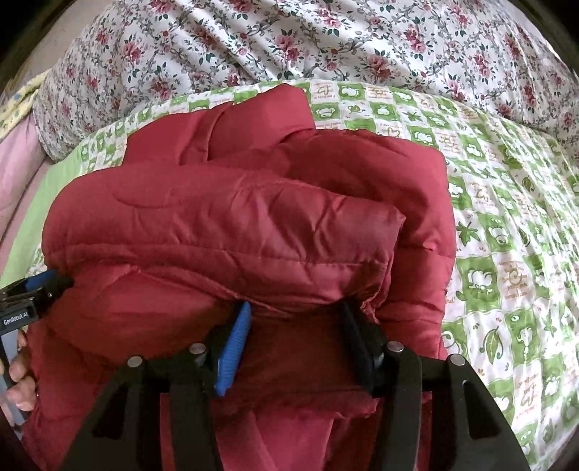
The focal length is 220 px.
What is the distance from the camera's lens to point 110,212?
0.10 metres

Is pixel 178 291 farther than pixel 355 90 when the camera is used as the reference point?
No

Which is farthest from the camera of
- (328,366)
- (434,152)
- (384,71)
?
(384,71)

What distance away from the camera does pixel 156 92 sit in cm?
27.5

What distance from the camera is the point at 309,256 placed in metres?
0.10

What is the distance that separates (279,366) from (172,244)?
81 millimetres

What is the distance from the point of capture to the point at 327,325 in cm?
10.5

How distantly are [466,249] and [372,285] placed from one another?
0.355 ft

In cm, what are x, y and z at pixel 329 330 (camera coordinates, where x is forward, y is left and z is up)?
(10.2, -1.8, -4.0)

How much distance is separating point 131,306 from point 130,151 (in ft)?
0.78

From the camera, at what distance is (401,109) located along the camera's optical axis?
0.784 feet

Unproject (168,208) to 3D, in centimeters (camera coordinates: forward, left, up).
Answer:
(10.4, 6.7, 2.1)

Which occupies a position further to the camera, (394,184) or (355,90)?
(355,90)

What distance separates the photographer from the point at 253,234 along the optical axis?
0.10 m

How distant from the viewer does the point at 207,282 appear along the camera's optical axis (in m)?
0.11

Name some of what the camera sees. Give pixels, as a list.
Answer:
- grey handle (9,348)

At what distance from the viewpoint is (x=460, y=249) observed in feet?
0.45

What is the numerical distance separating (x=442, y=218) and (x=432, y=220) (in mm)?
10
